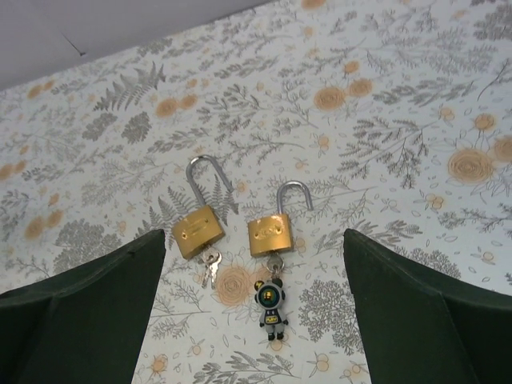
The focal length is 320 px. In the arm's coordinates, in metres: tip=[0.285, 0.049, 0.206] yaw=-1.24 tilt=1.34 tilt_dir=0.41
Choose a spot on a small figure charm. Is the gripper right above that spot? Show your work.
Small figure charm: pixel (270, 296)
Spot straight below the gripper: (321, 294)
Gap right in the picture ≈ -0.047 m
Gap up in the picture ≈ -0.002 m
Picture right, in the arm's axes = (cos(yaw), sin(yaw)) = (cos(-1.24), sin(-1.24)) = (0.325, -0.946)
Picture up, in the arm's axes = (-sin(yaw), cos(yaw)) = (0.946, 0.325)
Move = gap right × picture right + gap up × picture up = -0.047 × (0.325, -0.946) + (-0.002) × (0.946, 0.325) = (-0.017, 0.044) m
Target = tip + move = (0.285, 0.049) + (-0.017, 0.044) = (0.268, 0.093) m
Distance to move = √((-0.017)² + 0.044²) = 0.047 m
Lined up (within 0.02 m)? 0.047 ≥ 0.02, so no
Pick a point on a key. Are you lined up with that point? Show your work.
Key: pixel (212, 258)
Spot straight below the gripper: (321, 294)
Gap right in the picture ≈ -0.124 m
Gap up in the picture ≈ 0.048 m
Picture right, in the arm's axes = (cos(yaw), sin(yaw)) = (cos(-1.24), sin(-1.24)) = (0.325, -0.946)
Picture up, in the arm's axes = (-sin(yaw), cos(yaw)) = (0.946, 0.325)
Move = gap right × picture right + gap up × picture up = -0.124 × (0.325, -0.946) + 0.048 × (0.946, 0.325) = (0.005, 0.133) m
Target = tip + move = (0.285, 0.049) + (0.005, 0.133) = (0.290, 0.182) m
Distance to move = √(0.005² + 0.133²) = 0.133 m
Lined up (within 0.02 m)? 0.133 ≥ 0.02, so no
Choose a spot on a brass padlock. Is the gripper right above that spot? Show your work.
Brass padlock: pixel (198, 230)
Spot straight below the gripper: (321, 294)
Gap right in the picture ≈ -0.137 m
Gap up in the picture ≈ 0.079 m
Picture right, in the arm's axes = (cos(yaw), sin(yaw)) = (cos(-1.24), sin(-1.24)) = (0.325, -0.946)
Picture up, in the arm's axes = (-sin(yaw), cos(yaw)) = (0.946, 0.325)
Move = gap right × picture right + gap up × picture up = -0.137 × (0.325, -0.946) + 0.079 × (0.946, 0.325) = (0.030, 0.155) m
Target = tip + move = (0.285, 0.049) + (0.030, 0.155) = (0.315, 0.204) m
Distance to move = √(0.030² + 0.155²) = 0.158 m
Lined up (within 0.02 m)? 0.158 ≥ 0.02, so no
